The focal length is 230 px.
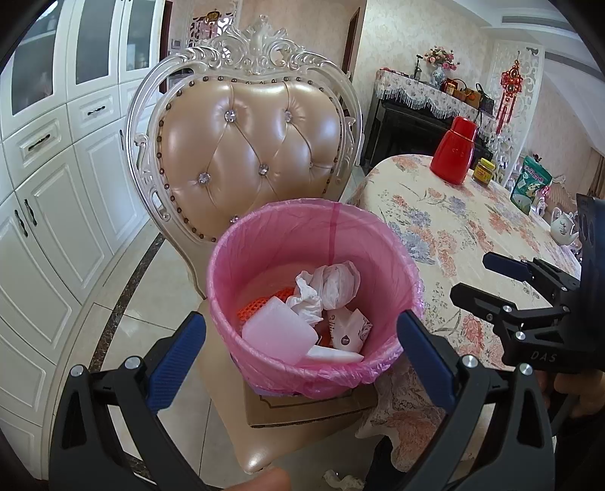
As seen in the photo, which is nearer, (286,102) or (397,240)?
(397,240)

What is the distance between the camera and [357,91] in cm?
218.2

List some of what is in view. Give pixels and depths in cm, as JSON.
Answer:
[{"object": "smooth white foam-looking block", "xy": [278, 332], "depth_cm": 25.1}]

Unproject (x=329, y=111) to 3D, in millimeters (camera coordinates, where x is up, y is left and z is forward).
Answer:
(322, -66, 476)

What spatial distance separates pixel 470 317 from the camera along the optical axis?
0.27m

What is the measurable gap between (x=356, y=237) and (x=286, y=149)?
25.4 centimetres

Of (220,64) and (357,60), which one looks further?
(357,60)

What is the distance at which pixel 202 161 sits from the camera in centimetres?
39.0

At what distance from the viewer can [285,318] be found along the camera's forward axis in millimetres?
264

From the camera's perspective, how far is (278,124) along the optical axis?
424mm

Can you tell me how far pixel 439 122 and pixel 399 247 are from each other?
8.556ft

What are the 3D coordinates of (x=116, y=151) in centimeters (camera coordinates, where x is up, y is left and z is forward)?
(54.5, 103.1, 91.0)

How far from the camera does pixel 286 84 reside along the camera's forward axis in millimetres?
413

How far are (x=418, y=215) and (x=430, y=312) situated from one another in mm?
253

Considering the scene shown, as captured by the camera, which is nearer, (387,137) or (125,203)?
(125,203)

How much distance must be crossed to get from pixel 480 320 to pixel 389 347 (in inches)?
8.10

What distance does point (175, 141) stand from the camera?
0.35 m

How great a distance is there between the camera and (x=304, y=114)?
1.470 feet
